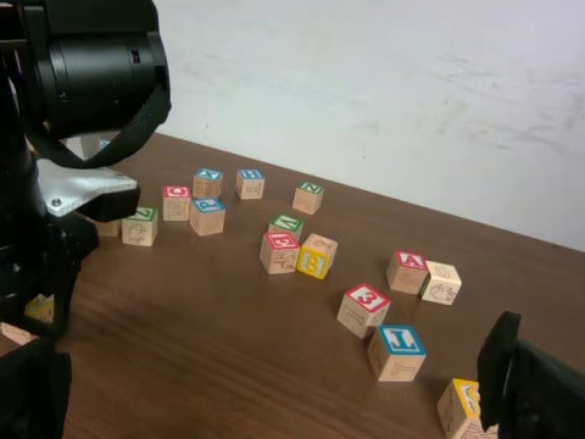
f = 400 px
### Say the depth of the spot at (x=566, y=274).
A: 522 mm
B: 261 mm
A: 522 mm

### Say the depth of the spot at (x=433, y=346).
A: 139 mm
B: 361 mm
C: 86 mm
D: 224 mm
B: 361 mm

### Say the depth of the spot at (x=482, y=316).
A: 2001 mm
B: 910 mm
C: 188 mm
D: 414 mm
D: 414 mm

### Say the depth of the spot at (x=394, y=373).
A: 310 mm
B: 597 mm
A: 310 mm

